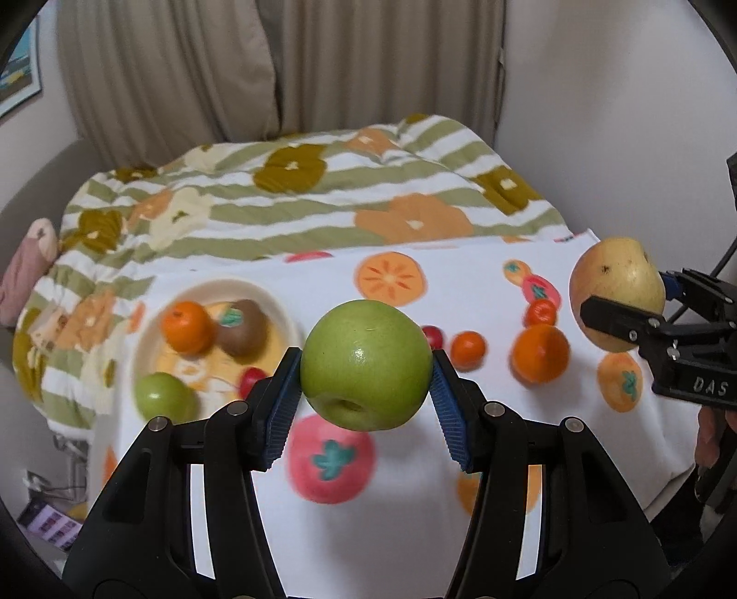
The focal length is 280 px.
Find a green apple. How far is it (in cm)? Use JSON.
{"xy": [366, 364], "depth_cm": 8.8}
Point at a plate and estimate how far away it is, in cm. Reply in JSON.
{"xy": [281, 314], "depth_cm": 26.6}
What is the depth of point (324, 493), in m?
0.181
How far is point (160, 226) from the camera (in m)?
0.718
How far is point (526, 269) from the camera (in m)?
0.337
